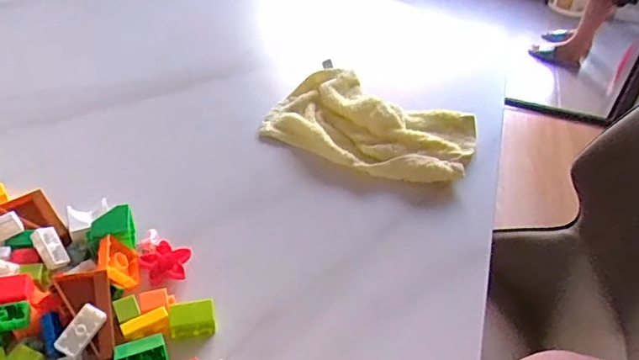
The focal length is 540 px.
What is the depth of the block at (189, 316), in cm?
38.5
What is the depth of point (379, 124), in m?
0.557
